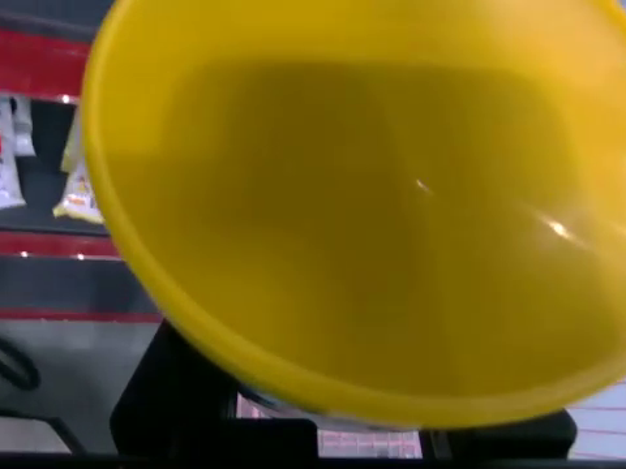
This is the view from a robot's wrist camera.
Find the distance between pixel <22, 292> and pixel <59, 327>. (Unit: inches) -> 5.4 inches
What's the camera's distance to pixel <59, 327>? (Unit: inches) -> 39.7 inches
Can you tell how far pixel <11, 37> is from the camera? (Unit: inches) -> 10.0 inches
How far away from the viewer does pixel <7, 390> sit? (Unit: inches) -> 37.6 inches
